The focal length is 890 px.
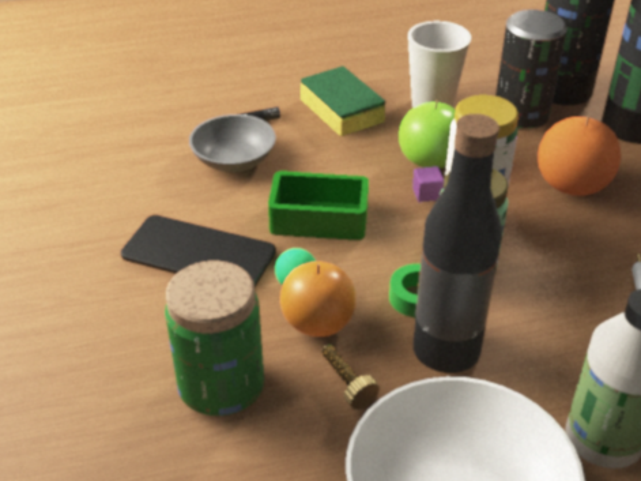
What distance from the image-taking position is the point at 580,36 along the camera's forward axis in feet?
3.324

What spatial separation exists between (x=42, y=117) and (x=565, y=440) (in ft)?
2.334

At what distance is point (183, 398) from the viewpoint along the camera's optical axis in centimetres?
72.1

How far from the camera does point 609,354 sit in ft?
2.045

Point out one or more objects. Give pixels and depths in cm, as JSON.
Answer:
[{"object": "cube", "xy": [428, 184], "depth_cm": 91.7}, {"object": "tray", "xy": [319, 195], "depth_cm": 92.2}, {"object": "bottle", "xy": [623, 382], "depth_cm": 62.0}]

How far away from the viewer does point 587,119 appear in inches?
35.32

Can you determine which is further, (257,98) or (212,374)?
(257,98)

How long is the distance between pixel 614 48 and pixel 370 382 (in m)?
0.690

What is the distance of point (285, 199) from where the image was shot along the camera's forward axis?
3.053ft

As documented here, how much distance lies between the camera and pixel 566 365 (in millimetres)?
761

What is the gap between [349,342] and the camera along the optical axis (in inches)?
30.77

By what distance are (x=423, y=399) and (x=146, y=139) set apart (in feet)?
1.606

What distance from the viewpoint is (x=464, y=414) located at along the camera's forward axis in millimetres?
702

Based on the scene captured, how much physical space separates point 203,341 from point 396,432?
16.8 cm

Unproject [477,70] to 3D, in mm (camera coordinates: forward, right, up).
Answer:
(1137, 200, 217)

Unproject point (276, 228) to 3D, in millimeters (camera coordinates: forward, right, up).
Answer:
(885, -43, 12)
